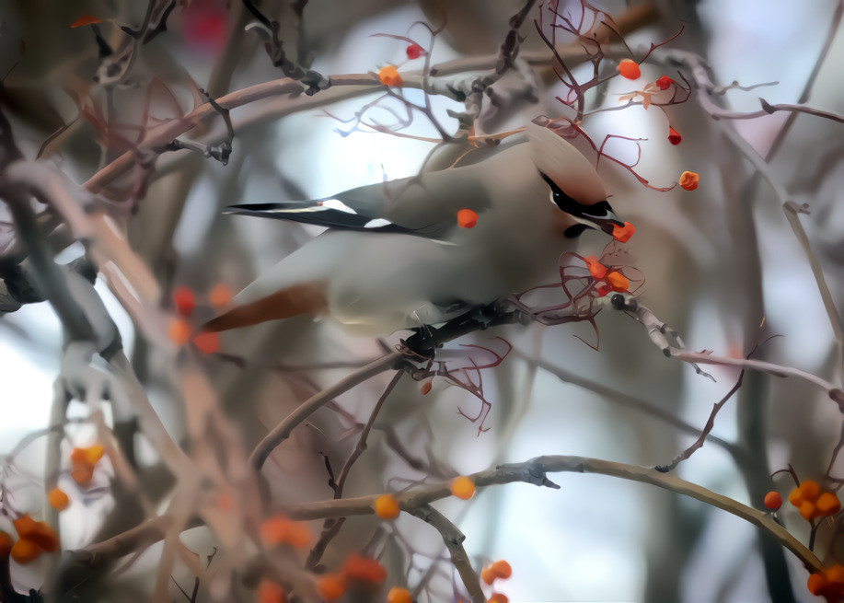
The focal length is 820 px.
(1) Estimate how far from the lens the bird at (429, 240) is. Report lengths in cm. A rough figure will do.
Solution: roughly 32 centimeters
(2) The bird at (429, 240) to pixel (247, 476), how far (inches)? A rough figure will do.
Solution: roughly 5 inches
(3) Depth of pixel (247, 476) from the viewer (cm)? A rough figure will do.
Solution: roughly 33 centimeters
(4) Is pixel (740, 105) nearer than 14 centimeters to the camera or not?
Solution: no
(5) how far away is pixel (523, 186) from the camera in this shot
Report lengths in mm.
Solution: roughly 321 millimeters
